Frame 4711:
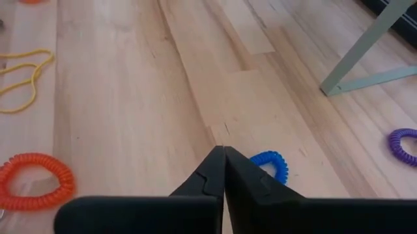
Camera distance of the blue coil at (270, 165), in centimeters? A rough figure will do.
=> Approximately 20 cm.
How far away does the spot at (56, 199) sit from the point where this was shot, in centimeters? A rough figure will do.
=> 16 cm, roughly.
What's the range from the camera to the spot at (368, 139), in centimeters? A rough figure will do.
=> Maybe 24 cm.
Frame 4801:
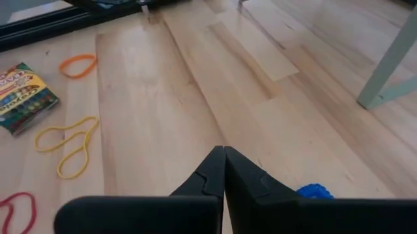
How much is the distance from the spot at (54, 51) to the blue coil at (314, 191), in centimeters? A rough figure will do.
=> About 47 cm, straight-line.
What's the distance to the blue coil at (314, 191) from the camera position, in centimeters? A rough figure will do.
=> I'd say 19 cm.
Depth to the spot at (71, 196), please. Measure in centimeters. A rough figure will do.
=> It's about 22 cm away.
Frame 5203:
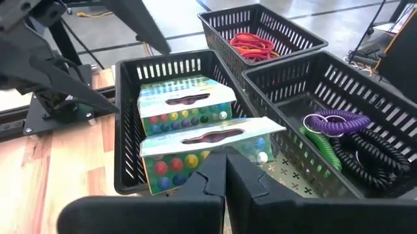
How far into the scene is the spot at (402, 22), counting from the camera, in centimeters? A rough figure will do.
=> Close to 239 cm.
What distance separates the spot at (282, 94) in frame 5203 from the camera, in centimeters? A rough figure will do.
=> Its depth is about 25 cm.
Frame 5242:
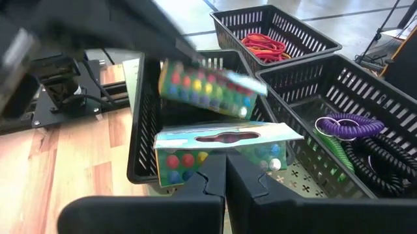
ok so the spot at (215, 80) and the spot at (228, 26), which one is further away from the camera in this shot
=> The spot at (228, 26), I'd say.
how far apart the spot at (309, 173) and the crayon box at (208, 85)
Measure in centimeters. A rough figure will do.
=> My estimate is 12 cm.
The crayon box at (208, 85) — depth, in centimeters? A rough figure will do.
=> Looks like 15 cm.
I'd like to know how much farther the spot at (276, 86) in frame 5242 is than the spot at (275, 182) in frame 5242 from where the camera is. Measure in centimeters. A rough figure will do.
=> 16 cm more distance.
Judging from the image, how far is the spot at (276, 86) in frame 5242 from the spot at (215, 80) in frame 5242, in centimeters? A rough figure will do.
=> Around 11 cm.
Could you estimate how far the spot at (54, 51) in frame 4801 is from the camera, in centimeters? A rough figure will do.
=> That's 39 cm.
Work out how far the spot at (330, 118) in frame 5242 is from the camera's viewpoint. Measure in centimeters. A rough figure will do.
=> It's about 22 cm away.
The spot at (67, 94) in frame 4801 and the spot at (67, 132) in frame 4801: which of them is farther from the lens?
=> Looks like the spot at (67, 94) in frame 4801.
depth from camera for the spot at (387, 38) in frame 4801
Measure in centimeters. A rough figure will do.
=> 31 cm from the camera.
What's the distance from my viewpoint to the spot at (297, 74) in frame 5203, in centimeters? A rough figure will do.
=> The depth is 24 cm.
